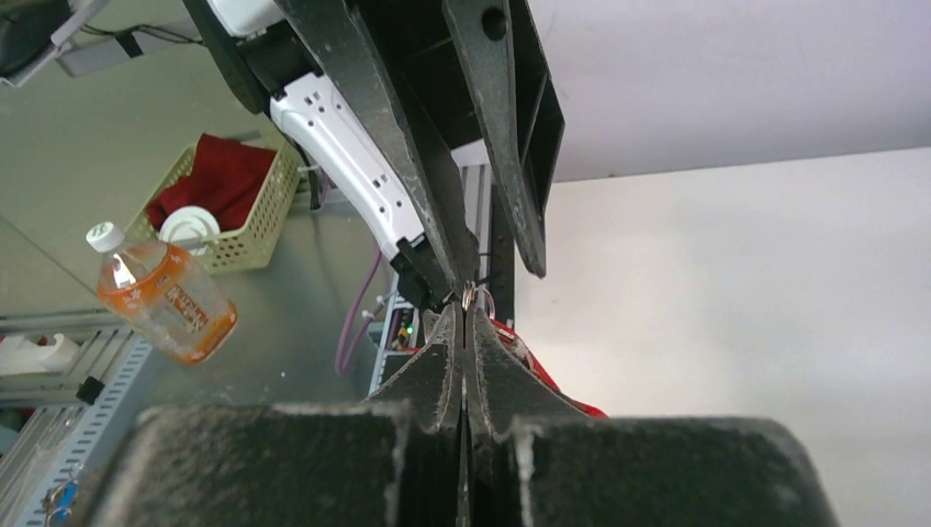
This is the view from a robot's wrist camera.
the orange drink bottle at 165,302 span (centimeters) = 17.3
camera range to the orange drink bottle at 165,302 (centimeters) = 53.5
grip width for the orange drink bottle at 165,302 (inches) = 4.1
